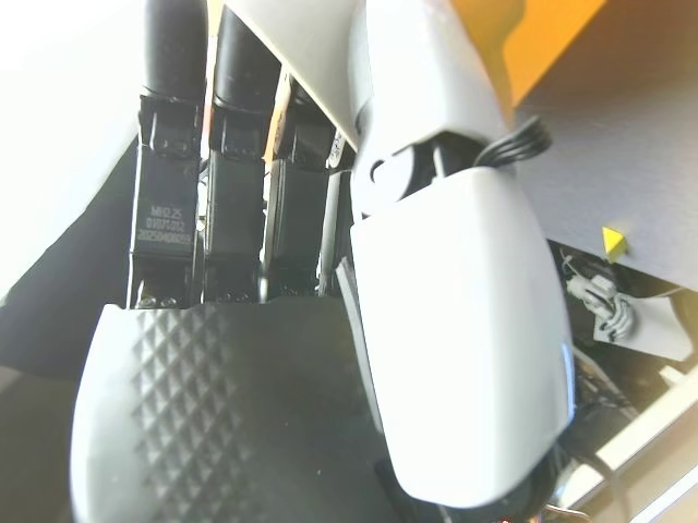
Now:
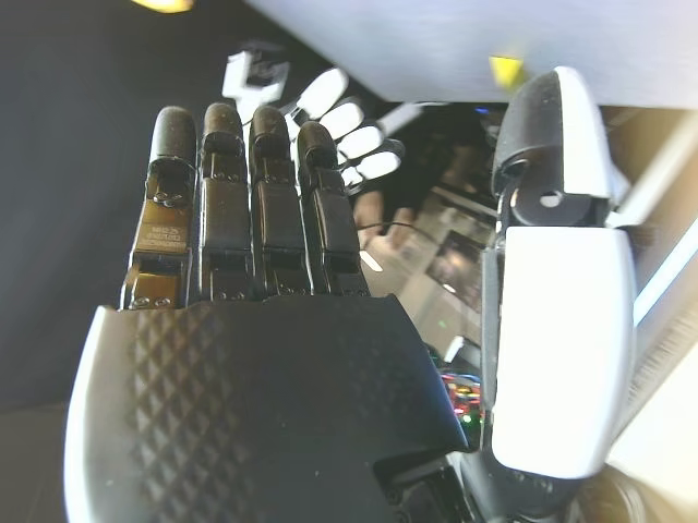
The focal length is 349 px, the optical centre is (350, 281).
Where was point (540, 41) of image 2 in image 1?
[648, 232]
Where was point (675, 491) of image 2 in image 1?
out of view
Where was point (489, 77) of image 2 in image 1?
[590, 236]
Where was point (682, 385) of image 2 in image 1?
out of view
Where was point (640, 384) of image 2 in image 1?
out of view
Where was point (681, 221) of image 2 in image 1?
out of view
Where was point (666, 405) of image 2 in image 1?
out of view
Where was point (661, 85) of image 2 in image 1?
out of view
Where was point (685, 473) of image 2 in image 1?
out of view
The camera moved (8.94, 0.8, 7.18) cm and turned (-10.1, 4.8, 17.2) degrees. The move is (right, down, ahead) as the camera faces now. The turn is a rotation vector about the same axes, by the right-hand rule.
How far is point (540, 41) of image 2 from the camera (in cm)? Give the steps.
In image 1: (648, 232)
Lens distortion: too large to triangulate
Depth ≈ 30.9 cm
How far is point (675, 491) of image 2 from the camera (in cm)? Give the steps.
In image 1: out of view, so can't triangulate
Depth ≈ 34.6 cm
